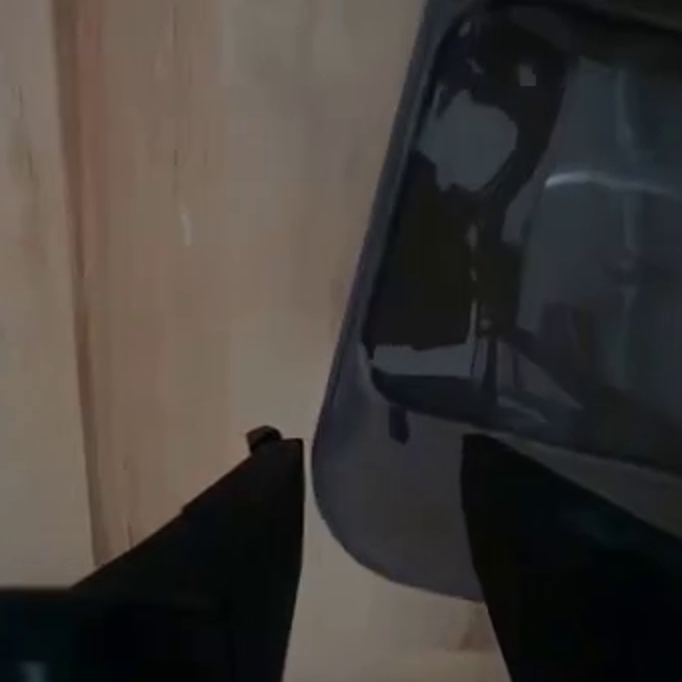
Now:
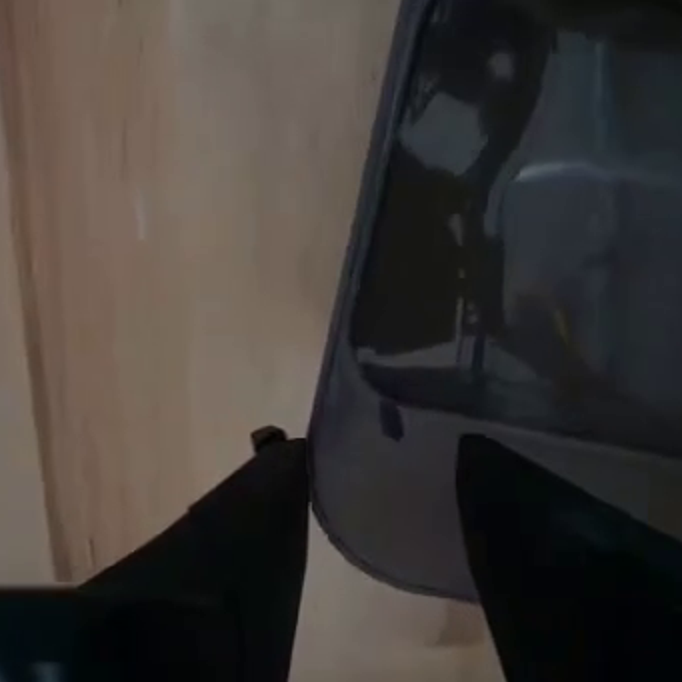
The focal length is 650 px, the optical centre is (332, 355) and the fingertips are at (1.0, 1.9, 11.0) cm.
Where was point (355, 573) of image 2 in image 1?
[373, 575]
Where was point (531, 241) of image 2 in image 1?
[552, 248]
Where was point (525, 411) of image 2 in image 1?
[536, 422]
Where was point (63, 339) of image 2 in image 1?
[110, 343]
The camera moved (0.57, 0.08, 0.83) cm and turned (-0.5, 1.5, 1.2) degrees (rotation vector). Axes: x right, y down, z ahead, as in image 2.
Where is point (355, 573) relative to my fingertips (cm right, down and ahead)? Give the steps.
In image 1: (373, 575)
Lens distortion: small, but there's too little parallax to triangulate reliably
Depth by eye ≈ 21.6 cm
Right of the camera = (x - centre x) · depth / focal length = (355 - 332) · 21.6 / 650 = 0.8 cm
Down from the camera = (y - centre y) · depth / focal length = (573 - 355) · 21.6 / 650 = 7.2 cm
From the fingertips = (right, down, depth) - fingertips = (0.8, 7.2, 21.6) - (1.0, 1.9, 11.0) = (-0.2, 5.3, 10.6) cm
Between the fingers? no
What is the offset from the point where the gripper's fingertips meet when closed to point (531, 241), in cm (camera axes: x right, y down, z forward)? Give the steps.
In image 1: (552, 248)
Lens distortion: small
Without the rotation = (552, 248) rotated by (0.5, -1.5, -1.2) degrees = (531, 239)
Shift in y = 239 - 241 = -2 px, too small to triangulate
Depth by eye ≈ 18.2 cm
Right of the camera = (x - centre x) · depth / focal length = (531 - 332) · 18.2 / 650 = 5.6 cm
Down from the camera = (y - centre y) · depth / focal length = (241 - 355) · 18.2 / 650 = -3.2 cm
From the fingertips = (right, down, depth) - fingertips = (5.6, -3.2, 18.2) - (1.0, 1.9, 11.0) = (4.6, -5.1, 7.2) cm
Between the fingers? no
